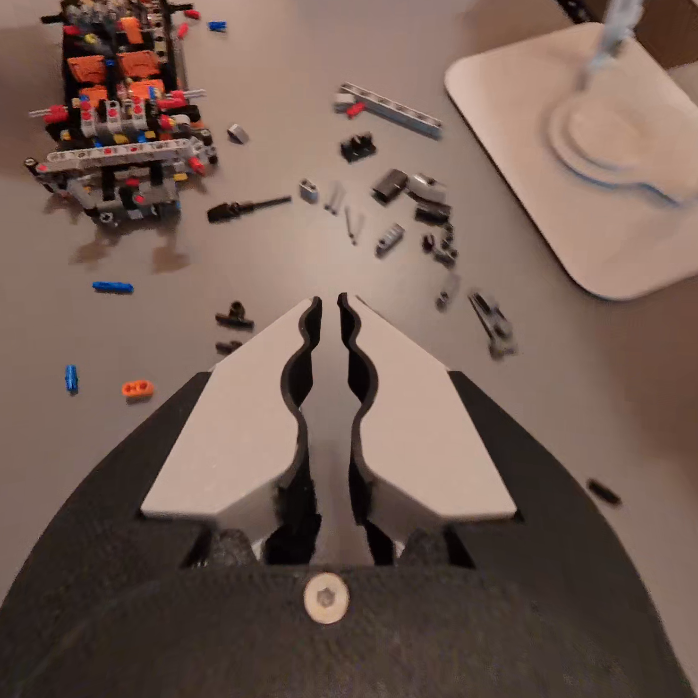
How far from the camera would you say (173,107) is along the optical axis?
0.26 m

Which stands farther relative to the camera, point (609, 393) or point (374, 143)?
point (374, 143)

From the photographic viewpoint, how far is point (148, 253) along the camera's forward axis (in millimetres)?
245

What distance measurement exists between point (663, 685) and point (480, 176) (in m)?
0.29

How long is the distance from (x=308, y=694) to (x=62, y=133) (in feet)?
1.09

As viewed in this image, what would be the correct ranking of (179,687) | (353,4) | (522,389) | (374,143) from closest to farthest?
(179,687) < (522,389) < (374,143) < (353,4)

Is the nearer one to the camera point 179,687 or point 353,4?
point 179,687

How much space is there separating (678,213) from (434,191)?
0.17 meters

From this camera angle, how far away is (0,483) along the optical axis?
0.20 m

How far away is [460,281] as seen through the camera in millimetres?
245

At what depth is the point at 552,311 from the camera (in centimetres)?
24.6

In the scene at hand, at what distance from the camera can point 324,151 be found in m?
0.28

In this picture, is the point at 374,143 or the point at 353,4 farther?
the point at 353,4

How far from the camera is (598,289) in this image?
9.74 inches

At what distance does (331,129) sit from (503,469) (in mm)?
285

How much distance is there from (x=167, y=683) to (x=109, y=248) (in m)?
0.27

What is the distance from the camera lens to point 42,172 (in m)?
0.20

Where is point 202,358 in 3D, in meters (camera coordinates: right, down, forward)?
(-0.089, 0.005, 0.227)

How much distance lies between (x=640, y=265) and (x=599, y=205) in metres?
0.05

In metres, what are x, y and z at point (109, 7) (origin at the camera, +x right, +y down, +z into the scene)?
(-0.155, -0.222, 0.232)

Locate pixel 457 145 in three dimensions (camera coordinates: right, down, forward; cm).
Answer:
(8.1, -15.3, 28.2)

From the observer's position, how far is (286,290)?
0.24 metres

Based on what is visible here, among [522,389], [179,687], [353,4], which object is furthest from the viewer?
[353,4]
